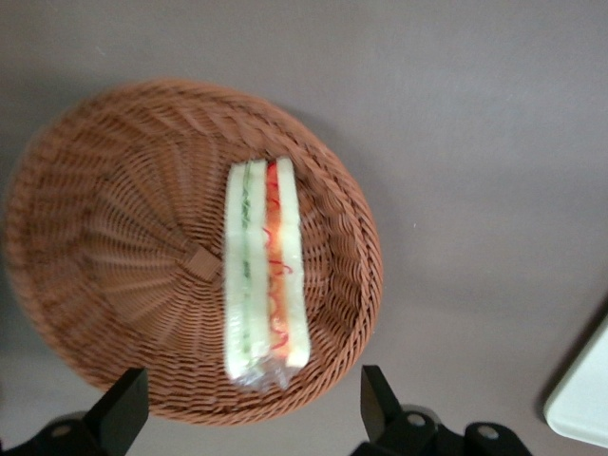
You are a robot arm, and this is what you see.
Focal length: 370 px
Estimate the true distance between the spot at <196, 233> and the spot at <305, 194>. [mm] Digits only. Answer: 97
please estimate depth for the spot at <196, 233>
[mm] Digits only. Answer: 307
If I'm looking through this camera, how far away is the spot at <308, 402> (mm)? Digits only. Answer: 313
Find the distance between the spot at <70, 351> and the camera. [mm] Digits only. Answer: 313
